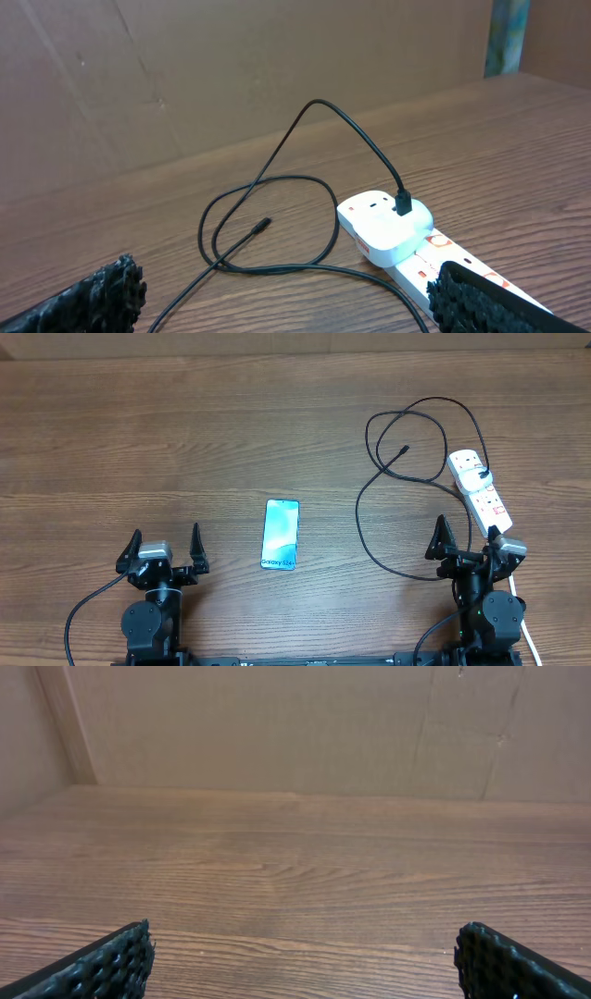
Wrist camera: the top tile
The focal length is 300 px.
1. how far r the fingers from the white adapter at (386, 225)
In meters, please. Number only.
0.19
